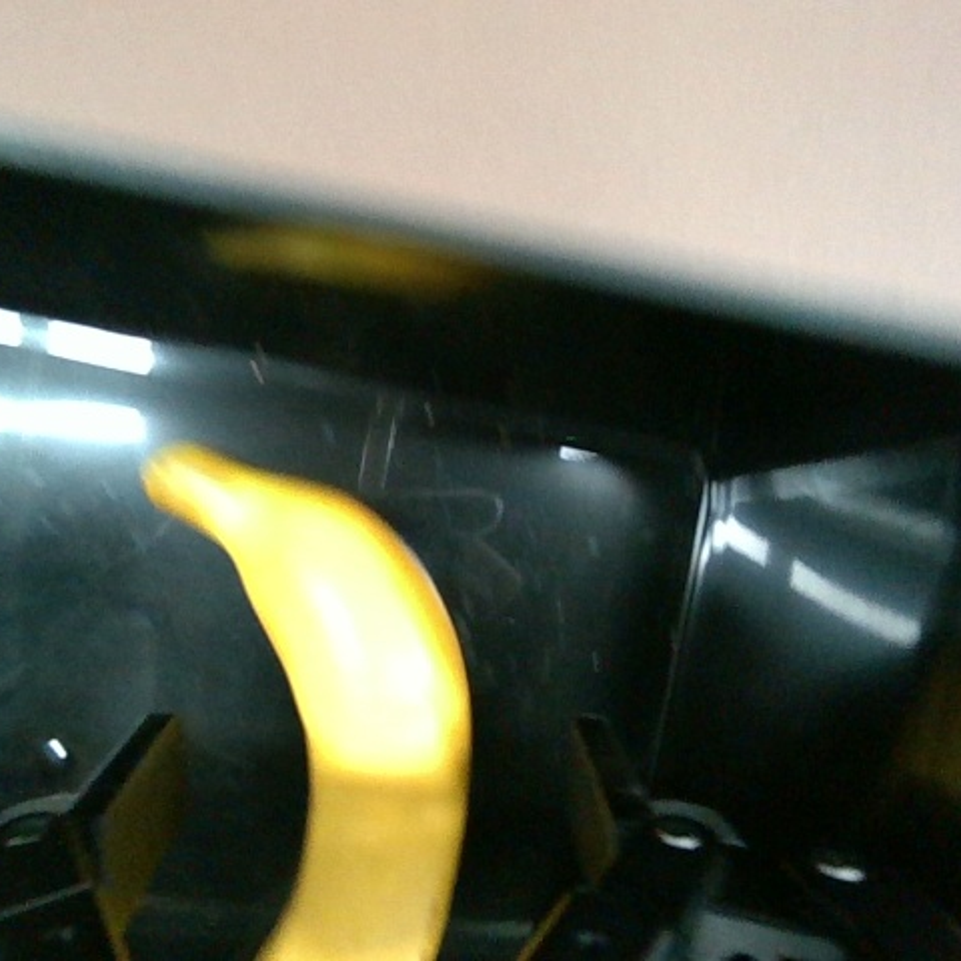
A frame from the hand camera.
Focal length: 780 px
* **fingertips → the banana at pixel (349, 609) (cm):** 4
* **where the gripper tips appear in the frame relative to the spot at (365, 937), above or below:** above
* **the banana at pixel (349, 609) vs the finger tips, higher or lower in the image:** higher
